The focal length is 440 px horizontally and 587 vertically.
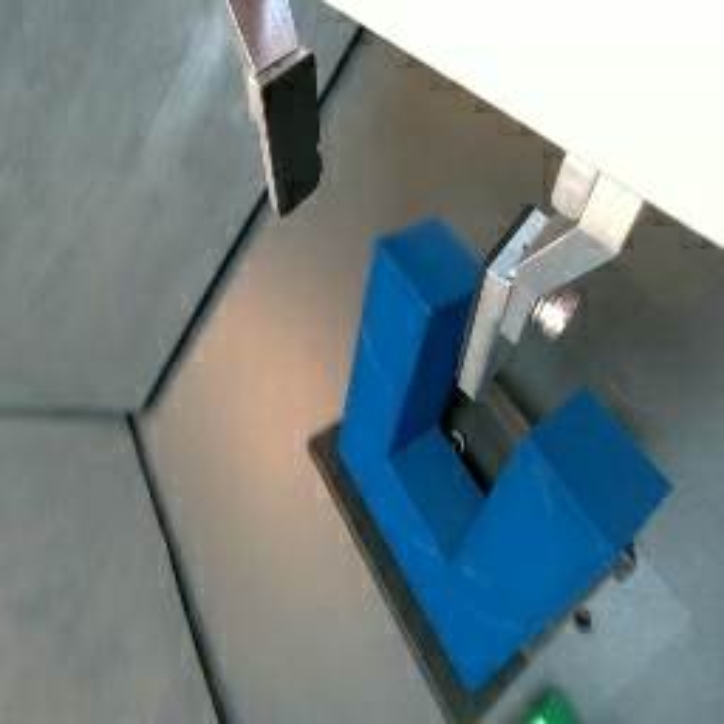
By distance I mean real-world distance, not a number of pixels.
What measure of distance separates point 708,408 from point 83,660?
14.04 inches

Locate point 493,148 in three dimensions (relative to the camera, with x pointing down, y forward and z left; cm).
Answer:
(-8.6, 23.5, -7.5)

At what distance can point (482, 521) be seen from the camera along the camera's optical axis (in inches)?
5.62

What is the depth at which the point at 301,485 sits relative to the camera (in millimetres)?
272

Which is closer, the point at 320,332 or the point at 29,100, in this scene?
the point at 320,332

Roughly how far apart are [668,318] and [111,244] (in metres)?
0.346

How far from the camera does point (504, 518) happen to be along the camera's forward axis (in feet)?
0.438

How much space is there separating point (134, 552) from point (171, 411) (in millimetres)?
82

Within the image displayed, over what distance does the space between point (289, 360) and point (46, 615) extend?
0.206 m

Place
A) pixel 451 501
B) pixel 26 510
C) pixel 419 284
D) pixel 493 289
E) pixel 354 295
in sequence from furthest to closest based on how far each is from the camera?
pixel 26 510, pixel 354 295, pixel 451 501, pixel 419 284, pixel 493 289

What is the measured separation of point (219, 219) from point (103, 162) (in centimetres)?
8.5

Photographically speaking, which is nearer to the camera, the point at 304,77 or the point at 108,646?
the point at 304,77

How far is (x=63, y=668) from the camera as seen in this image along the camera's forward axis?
277 mm

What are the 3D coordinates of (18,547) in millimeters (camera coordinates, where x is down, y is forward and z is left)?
(99, 310, 238)

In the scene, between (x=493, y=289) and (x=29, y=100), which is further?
(x=29, y=100)

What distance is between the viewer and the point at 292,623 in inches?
10.33

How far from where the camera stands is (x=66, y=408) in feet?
1.171

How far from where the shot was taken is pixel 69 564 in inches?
12.13

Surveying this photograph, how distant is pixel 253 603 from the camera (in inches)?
11.02

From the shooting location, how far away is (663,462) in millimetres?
179

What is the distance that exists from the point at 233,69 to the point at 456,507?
25.5 cm

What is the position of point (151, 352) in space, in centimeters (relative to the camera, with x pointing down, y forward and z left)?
(-0.6, 34.5, 15.9)

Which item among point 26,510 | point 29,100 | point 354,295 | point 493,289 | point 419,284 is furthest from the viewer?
point 26,510
